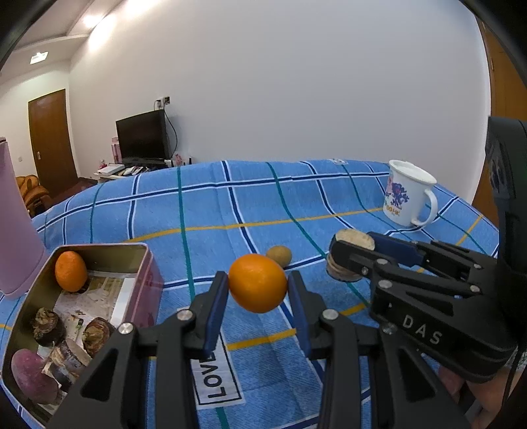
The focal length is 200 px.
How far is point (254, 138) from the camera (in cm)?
129.7
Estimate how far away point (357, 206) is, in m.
0.336
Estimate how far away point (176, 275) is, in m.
0.201
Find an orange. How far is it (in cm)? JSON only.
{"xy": [257, 280], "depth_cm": 11.2}
